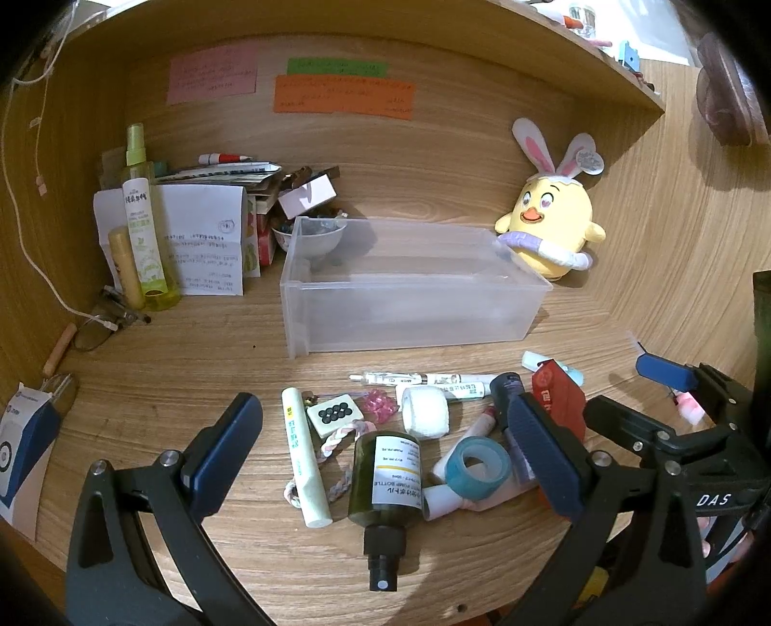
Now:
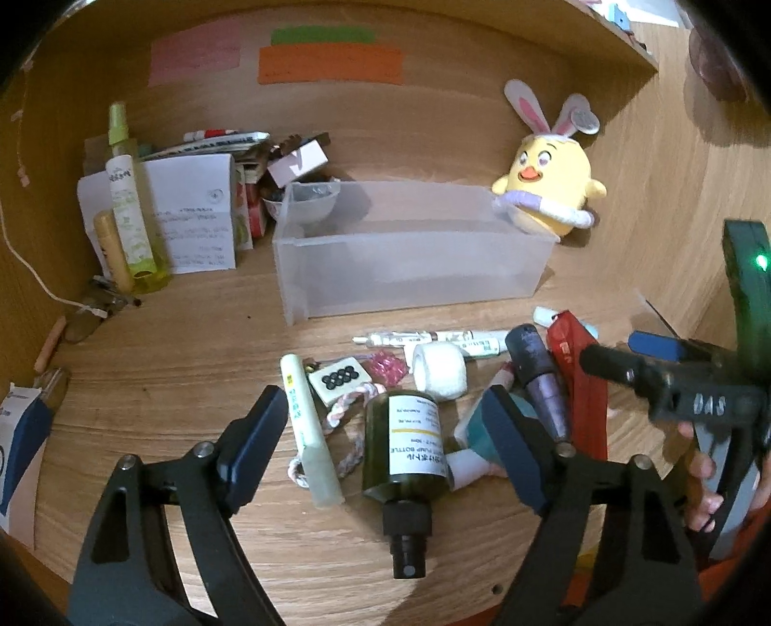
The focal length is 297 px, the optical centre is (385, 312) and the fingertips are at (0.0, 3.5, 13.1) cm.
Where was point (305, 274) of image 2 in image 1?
[307, 312]
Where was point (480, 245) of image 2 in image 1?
[475, 290]
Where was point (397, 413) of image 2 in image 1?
[382, 451]
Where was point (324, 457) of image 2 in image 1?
[316, 483]
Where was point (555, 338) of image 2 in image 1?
[538, 385]
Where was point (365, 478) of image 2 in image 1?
[351, 504]
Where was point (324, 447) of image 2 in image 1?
[317, 474]
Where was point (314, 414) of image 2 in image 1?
[310, 445]
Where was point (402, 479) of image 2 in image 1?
[382, 508]
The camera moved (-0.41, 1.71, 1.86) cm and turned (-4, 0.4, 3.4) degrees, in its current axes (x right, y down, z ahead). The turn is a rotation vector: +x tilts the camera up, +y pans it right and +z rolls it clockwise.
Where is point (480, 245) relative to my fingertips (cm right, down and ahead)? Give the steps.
In image 1: (475, 290)
Lens distortion: too large to triangulate
Depth ≈ 23.3 cm
Right of the camera ≈ 7.9 cm
Down from the camera ≈ -5.5 cm
Offset = (right, down, depth) - fingertips = (7.9, -5.5, 23.3) - (0.0, 3.5, 13.1) = (7.9, -9.0, 10.2) cm
Would closing now pinch that exact spot? no
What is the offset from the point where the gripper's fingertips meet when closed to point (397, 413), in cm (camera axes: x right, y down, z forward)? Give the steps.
In image 1: (382, 451)
Lens distortion: too large to triangulate
Depth ≈ 13.7 cm
Right of the camera ≈ 0.6 cm
Down from the camera ≈ 4.9 cm
Offset = (right, down, depth) - fingertips = (0.6, 4.9, 13.7) - (0.0, 3.5, 13.1) = (0.6, 1.4, 0.6) cm
Would closing now pinch that exact spot? maybe
